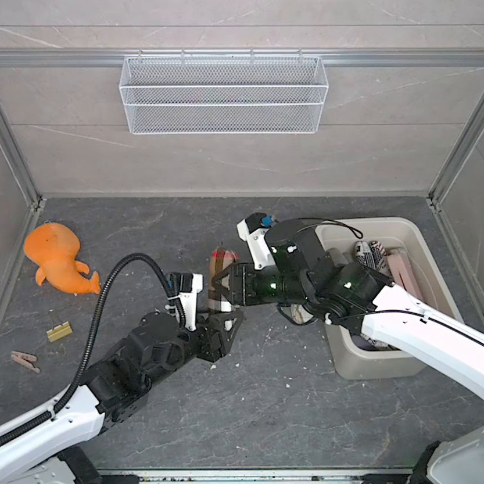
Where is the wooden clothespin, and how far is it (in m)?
(28, 360), 0.912 m
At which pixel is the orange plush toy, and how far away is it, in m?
(54, 247), 1.016 m
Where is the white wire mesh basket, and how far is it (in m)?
(149, 85), 0.938 m
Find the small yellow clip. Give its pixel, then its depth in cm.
(64, 329), 95.3 cm
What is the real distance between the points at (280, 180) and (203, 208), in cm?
24.2
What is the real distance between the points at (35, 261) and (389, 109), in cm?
94.4
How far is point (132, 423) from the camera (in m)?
0.836
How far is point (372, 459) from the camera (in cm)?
79.7
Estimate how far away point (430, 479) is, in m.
0.637
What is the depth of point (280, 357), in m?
0.922
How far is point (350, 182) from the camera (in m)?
1.251
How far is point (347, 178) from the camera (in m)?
1.222
